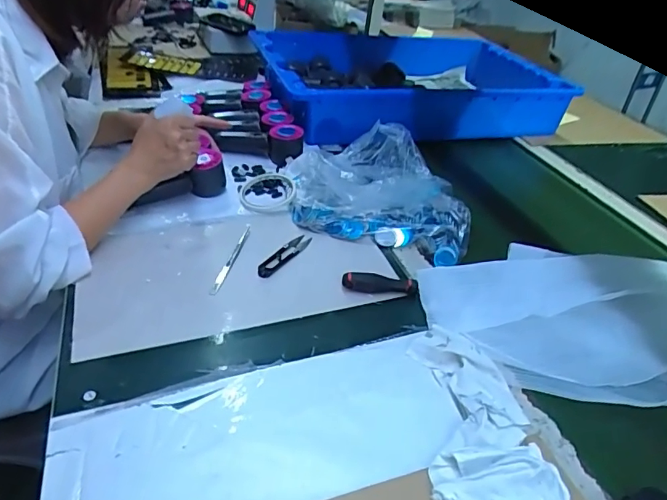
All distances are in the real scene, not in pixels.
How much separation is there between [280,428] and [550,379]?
0.284 metres

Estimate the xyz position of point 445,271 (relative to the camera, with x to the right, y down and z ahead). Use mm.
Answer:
(139, 27, 609)

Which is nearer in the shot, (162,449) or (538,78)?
(162,449)

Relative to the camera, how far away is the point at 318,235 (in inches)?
26.96

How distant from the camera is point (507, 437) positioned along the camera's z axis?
43.7cm

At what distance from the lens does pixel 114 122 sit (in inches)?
31.20

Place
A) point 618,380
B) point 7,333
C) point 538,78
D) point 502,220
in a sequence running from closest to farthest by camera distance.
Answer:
point 618,380 < point 7,333 < point 502,220 < point 538,78

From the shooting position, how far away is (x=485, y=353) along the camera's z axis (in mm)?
517

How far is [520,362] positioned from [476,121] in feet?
2.047

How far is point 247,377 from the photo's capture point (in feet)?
1.595

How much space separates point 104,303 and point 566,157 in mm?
974

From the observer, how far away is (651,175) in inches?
44.82

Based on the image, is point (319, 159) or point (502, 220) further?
point (502, 220)

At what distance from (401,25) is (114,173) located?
1709 mm

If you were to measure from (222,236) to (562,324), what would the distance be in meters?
0.431

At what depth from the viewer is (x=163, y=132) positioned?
637 mm

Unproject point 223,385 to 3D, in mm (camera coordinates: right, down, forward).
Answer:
(-107, 131, 479)

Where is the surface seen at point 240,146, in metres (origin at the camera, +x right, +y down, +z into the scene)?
(-0.162, -0.181, 0.862)

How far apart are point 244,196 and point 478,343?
0.418 m

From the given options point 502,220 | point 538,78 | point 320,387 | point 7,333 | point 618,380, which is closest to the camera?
point 320,387

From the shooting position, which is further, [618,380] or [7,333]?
[7,333]

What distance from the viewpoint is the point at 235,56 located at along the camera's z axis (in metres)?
1.293

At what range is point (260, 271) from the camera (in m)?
0.605
